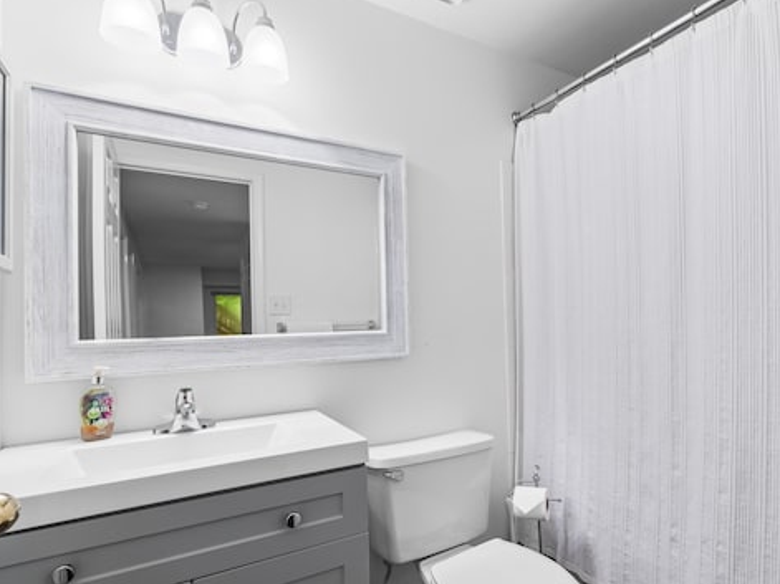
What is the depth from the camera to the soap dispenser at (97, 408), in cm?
118.1
